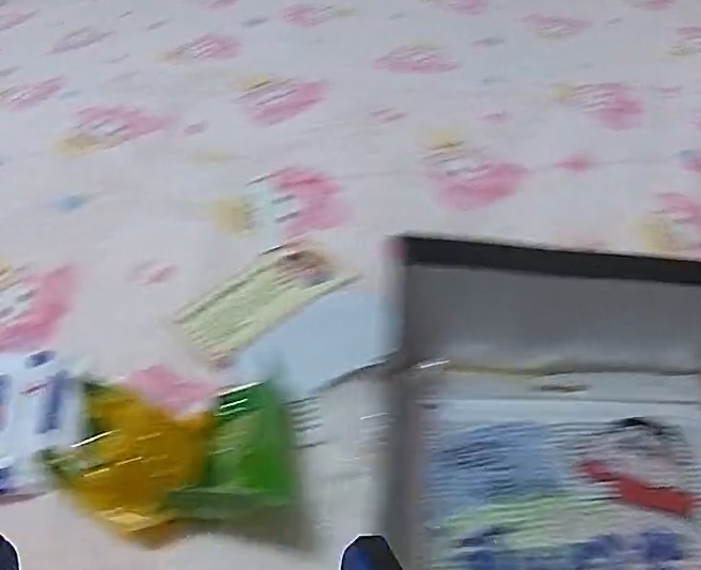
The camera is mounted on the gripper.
Prompt: So how far away from us is the spot at pixel (430, 407) in this picture?
Response: The spot at pixel (430, 407) appears at a camera distance of 31.0 cm.

Prompt: Please identify which of the spot at pixel (569, 50) and the printed cartoon booklet at (570, 521) is nearest the camera.
Response: Between the spot at pixel (569, 50) and the printed cartoon booklet at (570, 521), the one that comes first in depth is the printed cartoon booklet at (570, 521).

Prompt: Estimate the camera's range to the spot at pixel (454, 367).
Response: In this image, the depth of the spot at pixel (454, 367) is roughly 33.7 cm.

Prompt: Depth estimate for the spot at pixel (516, 501), please.
Response: From the lens, the spot at pixel (516, 501) is about 26.8 cm away.

Prompt: Checking: how far is the spot at pixel (125, 446) from my camera right now?
Response: By my estimate, the spot at pixel (125, 446) is 28.8 cm from the camera.

Prompt: depth of the spot at pixel (48, 513)
Response: By my estimate, the spot at pixel (48, 513) is 29.0 cm from the camera.

Prompt: Give the depth of the spot at pixel (56, 565) relative to the camera.
Response: Seen from the camera, the spot at pixel (56, 565) lies at a depth of 27.0 cm.

Prompt: How distant is the spot at pixel (454, 367) from the spot at pixel (516, 501)?
Response: The distance separating the spot at pixel (516, 501) and the spot at pixel (454, 367) is roughly 8.6 cm.

